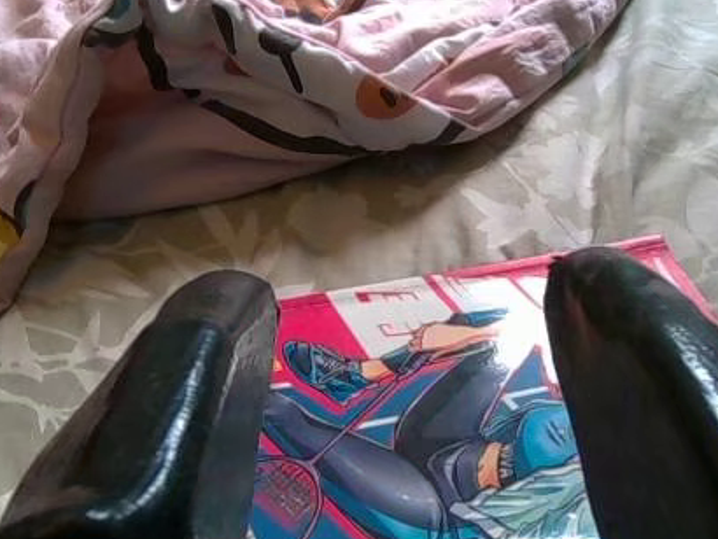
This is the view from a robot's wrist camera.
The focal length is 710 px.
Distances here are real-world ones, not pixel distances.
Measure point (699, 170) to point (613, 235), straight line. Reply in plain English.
The direct distance between point (699, 170) and point (613, 235) works out to 2.7 inches.
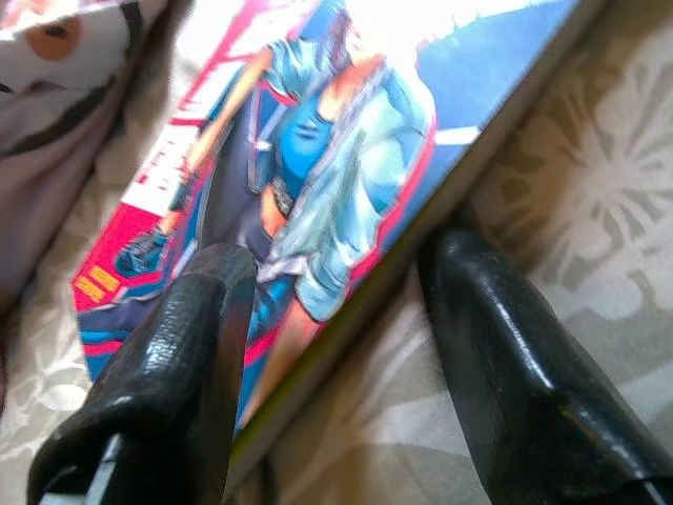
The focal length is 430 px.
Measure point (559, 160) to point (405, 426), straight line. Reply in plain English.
The direct distance between point (559, 160) and point (405, 426) works out to 2.6 inches.
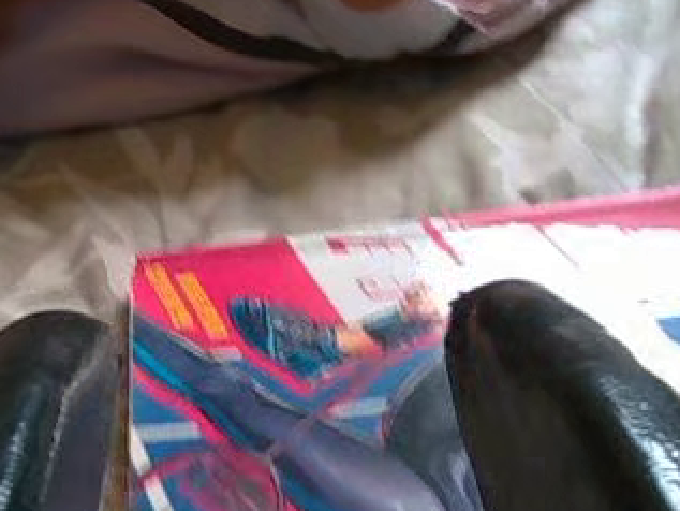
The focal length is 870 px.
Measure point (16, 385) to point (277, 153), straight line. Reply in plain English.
The direct distance between point (16, 385) and point (277, 153) works out to 10.0 inches.
